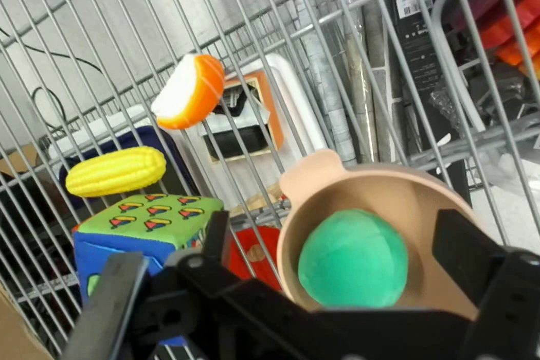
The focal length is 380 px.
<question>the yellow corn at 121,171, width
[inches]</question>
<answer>1.2 inches</answer>
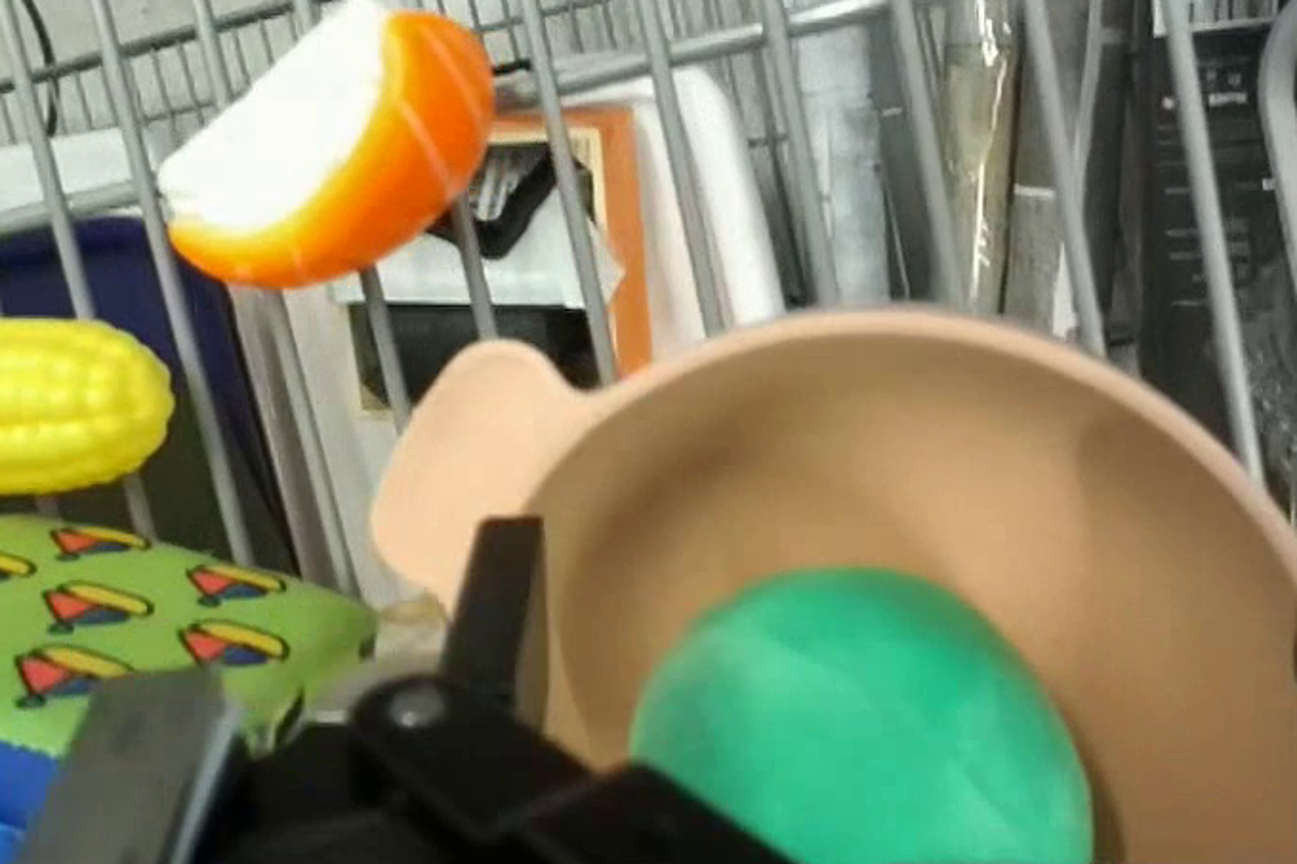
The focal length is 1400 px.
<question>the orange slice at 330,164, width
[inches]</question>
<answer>1.3 inches</answer>
